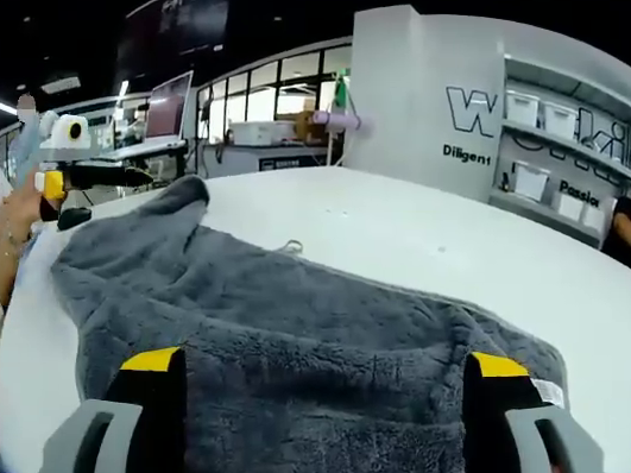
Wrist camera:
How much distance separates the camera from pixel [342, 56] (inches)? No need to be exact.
Estimated at 124 inches.
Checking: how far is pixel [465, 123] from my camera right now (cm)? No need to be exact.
Looks like 199 centimetres.
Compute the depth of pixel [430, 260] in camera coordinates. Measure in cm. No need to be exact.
About 33 centimetres.
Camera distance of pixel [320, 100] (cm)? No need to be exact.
Somewhere near 366 centimetres.
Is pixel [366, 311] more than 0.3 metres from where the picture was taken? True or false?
false
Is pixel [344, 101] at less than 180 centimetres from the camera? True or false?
false
